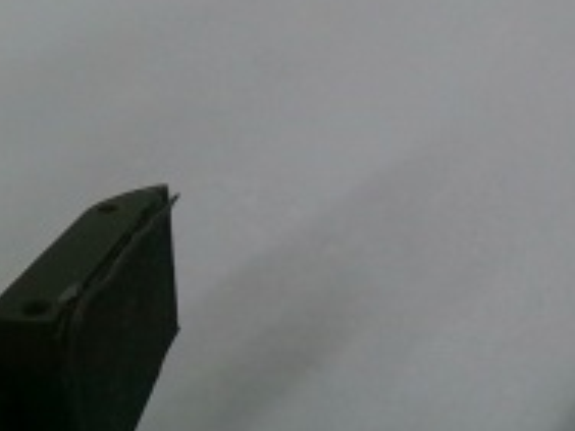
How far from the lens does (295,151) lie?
0.572ft

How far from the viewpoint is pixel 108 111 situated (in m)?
0.17

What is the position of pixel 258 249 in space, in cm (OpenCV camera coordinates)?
(-0.7, 0.8, 16.3)

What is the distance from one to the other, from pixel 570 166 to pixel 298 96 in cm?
7.9

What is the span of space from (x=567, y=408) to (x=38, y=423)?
125mm

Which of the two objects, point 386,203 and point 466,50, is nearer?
point 386,203

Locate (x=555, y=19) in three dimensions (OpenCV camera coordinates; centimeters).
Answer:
(8.5, -6.2, 20.1)

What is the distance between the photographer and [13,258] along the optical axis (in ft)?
0.51

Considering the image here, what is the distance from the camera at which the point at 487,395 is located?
0.503 feet

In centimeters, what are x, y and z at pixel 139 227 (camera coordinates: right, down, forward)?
(-2.0, 0.2, 9.1)

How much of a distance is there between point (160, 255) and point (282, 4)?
120mm

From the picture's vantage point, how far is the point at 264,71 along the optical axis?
183 millimetres

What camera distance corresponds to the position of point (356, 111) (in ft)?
0.59

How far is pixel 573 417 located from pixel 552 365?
13mm

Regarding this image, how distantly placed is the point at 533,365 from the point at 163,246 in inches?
4.06

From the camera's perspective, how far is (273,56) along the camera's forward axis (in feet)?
0.61

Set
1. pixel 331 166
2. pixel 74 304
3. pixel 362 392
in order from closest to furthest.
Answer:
pixel 74 304, pixel 362 392, pixel 331 166

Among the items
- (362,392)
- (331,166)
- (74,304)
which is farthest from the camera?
(331,166)

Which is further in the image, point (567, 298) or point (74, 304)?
point (567, 298)

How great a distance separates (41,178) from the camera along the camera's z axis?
0.17m

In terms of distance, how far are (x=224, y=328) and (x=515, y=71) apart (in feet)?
0.37

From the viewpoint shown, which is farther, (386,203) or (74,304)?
(386,203)

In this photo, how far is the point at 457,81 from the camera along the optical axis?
0.19 meters
